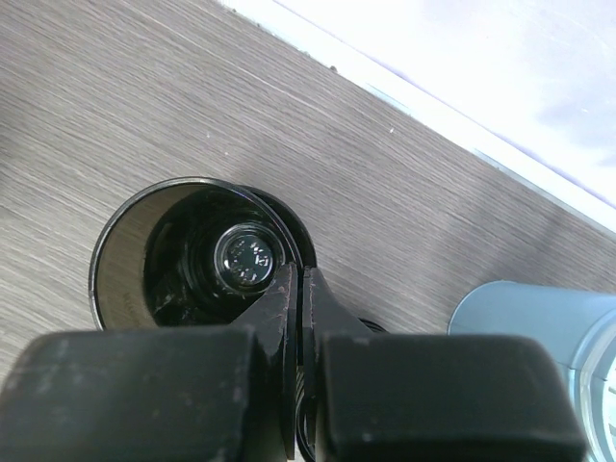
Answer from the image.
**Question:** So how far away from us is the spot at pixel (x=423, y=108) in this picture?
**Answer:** 34.4 cm

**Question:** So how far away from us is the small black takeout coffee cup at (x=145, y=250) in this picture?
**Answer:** 16.9 cm

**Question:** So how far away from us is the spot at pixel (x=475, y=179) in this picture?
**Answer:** 34.1 cm

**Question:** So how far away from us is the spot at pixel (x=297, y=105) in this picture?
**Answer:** 32.8 cm

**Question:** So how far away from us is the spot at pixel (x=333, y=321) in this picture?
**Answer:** 8.9 cm

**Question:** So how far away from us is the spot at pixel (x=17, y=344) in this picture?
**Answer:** 28.9 cm

